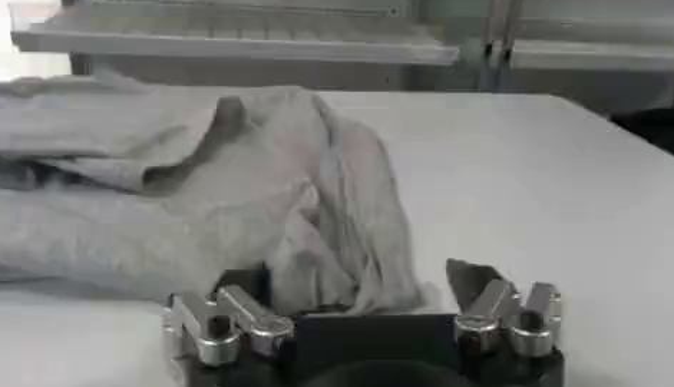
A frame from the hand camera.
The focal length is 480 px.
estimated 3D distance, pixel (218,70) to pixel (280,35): 37.0 cm
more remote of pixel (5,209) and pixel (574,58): Pixel (574,58)
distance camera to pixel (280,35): 101.6 cm
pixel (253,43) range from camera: 96.6 cm
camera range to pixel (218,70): 132.3 cm
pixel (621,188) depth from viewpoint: 34.3 cm
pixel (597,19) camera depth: 144.0 cm
